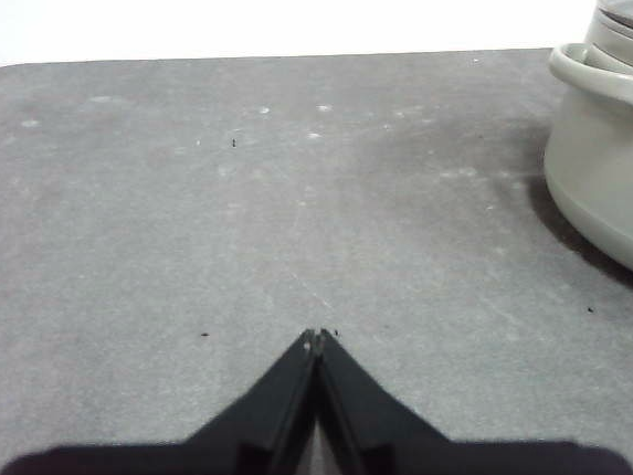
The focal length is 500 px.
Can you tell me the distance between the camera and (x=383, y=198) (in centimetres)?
38.7

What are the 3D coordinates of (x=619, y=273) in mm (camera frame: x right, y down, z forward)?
(188, 22, 313)

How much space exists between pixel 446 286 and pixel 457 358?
0.056m

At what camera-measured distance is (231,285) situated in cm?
30.5

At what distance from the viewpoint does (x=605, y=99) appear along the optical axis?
0.907 feet

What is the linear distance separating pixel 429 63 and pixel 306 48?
6.51 inches

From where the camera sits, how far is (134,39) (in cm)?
66.3

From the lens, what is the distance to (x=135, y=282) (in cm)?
30.7

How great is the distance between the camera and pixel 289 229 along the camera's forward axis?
0.354 metres

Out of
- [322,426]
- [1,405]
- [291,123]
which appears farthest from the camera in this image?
[291,123]

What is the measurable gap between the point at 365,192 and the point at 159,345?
0.199m

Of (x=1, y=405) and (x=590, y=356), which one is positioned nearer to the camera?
(x=1, y=405)

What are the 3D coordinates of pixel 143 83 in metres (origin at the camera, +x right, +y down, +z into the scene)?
(-0.208, -0.185, 0.606)

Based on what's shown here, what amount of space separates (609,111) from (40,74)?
635mm

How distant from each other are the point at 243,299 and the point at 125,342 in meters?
0.068

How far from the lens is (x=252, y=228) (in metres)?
0.354

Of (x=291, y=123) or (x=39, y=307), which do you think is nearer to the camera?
(x=39, y=307)

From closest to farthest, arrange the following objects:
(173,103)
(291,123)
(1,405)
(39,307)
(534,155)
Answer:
(1,405), (39,307), (534,155), (291,123), (173,103)

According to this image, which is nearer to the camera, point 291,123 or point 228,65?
point 291,123

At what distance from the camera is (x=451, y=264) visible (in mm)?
321

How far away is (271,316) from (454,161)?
0.776 ft

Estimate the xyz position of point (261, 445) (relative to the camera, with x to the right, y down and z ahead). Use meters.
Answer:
(-0.008, 0.032, 0.076)

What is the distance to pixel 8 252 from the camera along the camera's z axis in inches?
13.11
